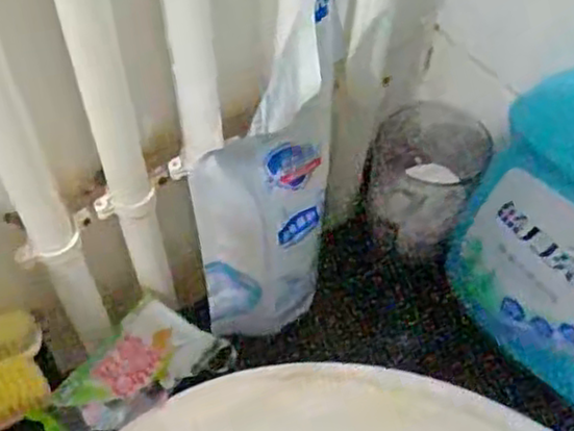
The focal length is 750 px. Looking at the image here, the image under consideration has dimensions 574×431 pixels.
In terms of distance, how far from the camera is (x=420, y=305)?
0.529 metres

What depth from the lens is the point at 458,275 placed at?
1.712 feet

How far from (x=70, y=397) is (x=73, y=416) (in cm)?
1.3

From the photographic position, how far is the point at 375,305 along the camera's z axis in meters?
0.531

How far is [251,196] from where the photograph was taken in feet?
1.450

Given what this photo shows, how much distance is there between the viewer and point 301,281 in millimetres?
507

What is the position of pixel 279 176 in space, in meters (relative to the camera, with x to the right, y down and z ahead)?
(-0.004, -0.023, 0.438)

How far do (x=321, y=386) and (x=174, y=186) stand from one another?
0.540 feet

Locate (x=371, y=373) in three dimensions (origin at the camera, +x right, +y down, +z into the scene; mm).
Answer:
(56, 105, 499)

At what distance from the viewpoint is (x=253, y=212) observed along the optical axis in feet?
1.481

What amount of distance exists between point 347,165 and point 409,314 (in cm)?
12.5

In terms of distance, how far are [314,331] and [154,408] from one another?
124 mm

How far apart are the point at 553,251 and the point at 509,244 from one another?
0.121 ft

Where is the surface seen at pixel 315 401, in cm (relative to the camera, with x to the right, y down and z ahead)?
(1.9, 12.3, 49.0)

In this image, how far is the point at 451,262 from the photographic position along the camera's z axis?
0.522 metres

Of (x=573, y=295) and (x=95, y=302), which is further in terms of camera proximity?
(x=95, y=302)

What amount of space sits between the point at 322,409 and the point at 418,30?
11.04 inches

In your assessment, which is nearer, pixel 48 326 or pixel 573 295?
pixel 573 295

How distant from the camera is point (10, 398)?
0.479 m

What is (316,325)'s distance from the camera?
531 mm

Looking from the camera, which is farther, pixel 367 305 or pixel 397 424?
pixel 367 305
